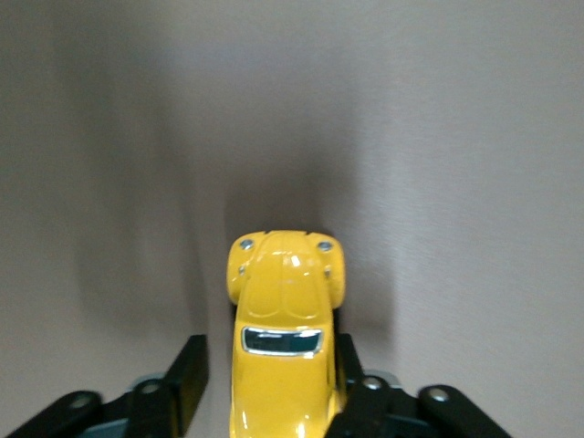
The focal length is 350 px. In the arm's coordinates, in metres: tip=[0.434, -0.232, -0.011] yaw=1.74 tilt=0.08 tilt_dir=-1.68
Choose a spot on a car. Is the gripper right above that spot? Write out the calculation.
Car: at (285, 342)
Spot straight below the gripper: (270, 348)
Error right in the picture ≈ 0.011 m
Error up in the picture ≈ 0.022 m
Picture right, in the arm's axes = (cos(yaw), sin(yaw)) = (cos(1.74), sin(1.74)) = (-0.168, 0.986)
Picture up, in the arm's axes = (-sin(yaw), cos(yaw)) = (-0.986, -0.168)
Move = error right × picture right + error up × picture up = 0.011 × (-0.168, 0.986) + 0.022 × (-0.986, -0.168) = (-0.024, 0.007) m
Target = tip + move = (0.434, -0.232) + (-0.024, 0.007) = (0.410, -0.225) m
Distance to move = √((-0.024)² + 0.007²) = 0.025 m
Lined up (within 0.02 m)? 0.025 ≥ 0.02, so no
